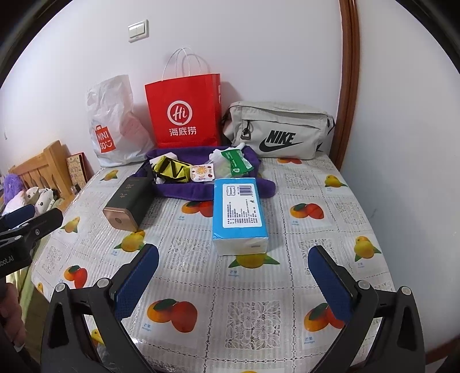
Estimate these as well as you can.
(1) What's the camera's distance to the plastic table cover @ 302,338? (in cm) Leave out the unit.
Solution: 18
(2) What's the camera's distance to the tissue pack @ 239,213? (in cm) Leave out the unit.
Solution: 31
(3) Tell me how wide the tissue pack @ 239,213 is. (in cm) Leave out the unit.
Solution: 9
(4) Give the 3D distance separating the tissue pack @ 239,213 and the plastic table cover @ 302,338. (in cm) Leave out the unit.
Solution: 24
